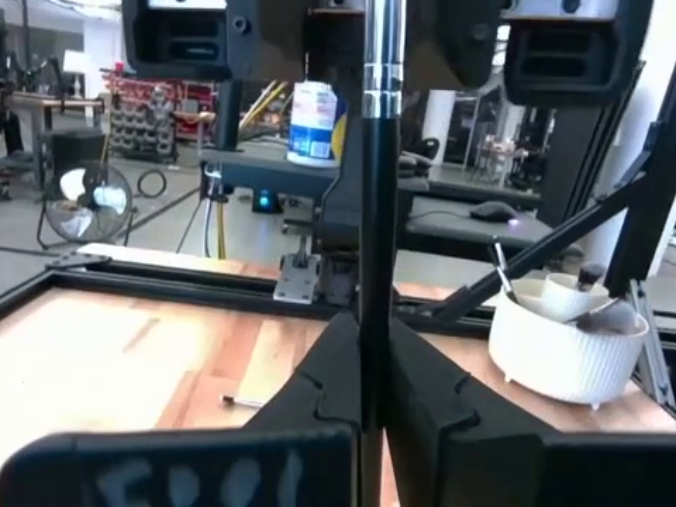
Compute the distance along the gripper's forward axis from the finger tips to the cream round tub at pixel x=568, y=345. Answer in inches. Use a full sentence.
Along the tool axis, the cream round tub at pixel x=568, y=345 sits beyond the tool tip by 11.2 inches.
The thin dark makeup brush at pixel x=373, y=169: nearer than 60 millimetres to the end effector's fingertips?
yes
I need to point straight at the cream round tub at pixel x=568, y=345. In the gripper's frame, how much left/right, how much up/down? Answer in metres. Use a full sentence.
The alignment correction needed for the cream round tub at pixel x=568, y=345 in gripper coordinates is 0.215 metres right and 0.172 metres down.
